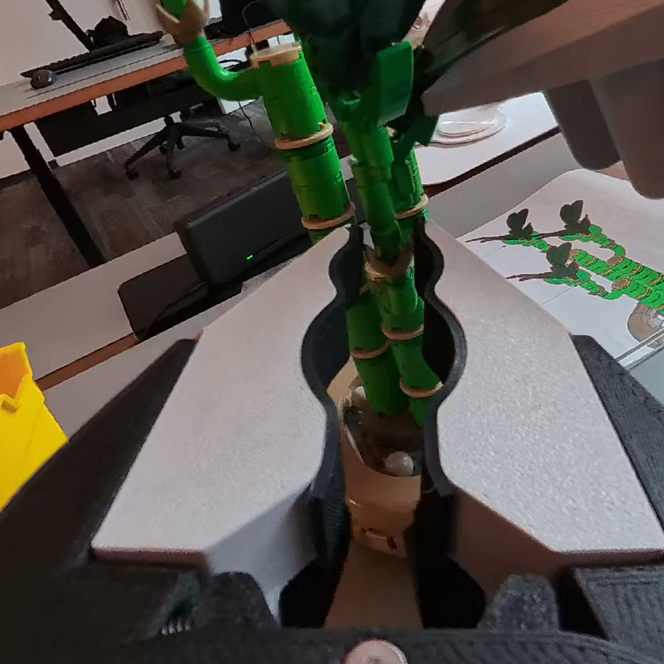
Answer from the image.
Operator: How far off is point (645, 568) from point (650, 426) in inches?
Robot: 0.8
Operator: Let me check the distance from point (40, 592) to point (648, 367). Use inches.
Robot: 10.7
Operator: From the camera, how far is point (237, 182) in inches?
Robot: 113.7
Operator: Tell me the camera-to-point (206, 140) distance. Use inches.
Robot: 145.8
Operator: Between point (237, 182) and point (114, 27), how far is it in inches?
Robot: 40.9
